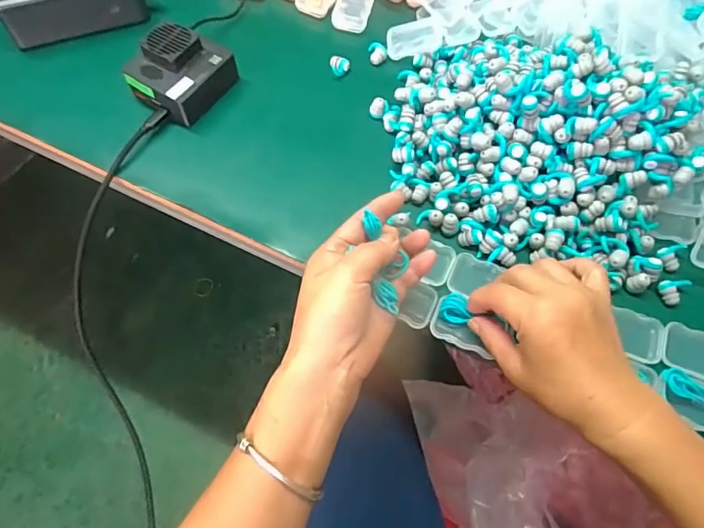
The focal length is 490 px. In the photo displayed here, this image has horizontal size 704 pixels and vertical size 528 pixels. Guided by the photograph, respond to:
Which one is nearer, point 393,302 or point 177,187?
point 393,302

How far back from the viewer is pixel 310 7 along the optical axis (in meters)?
0.517

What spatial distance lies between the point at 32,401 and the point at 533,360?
1122 millimetres

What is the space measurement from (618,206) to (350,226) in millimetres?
222

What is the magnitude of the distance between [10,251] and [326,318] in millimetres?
1193

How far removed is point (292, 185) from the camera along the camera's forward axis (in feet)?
1.447

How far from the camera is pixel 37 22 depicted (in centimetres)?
46.8

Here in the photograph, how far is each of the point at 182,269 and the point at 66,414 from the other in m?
0.380

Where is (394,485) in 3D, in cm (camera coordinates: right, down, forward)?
(4.2, 22.0, 49.2)

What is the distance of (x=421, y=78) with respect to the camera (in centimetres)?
47.4

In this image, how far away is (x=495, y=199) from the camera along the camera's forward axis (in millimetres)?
398

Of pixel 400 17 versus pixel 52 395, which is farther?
pixel 52 395

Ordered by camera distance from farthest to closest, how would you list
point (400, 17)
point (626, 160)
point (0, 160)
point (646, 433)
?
1. point (0, 160)
2. point (400, 17)
3. point (626, 160)
4. point (646, 433)

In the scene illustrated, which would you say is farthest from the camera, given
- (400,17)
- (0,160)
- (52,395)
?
(0,160)

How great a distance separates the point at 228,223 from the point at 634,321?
0.340m

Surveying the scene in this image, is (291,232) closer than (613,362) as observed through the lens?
No

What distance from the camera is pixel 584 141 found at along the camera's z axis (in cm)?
38.5

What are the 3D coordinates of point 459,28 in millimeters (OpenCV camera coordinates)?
(113, -247, 503)

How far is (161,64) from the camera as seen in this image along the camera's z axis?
43.7cm

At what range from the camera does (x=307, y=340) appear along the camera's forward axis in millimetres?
292

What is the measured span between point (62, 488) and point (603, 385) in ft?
3.576

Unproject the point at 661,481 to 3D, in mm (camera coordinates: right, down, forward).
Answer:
(170, 119, 268)

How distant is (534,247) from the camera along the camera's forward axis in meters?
0.400
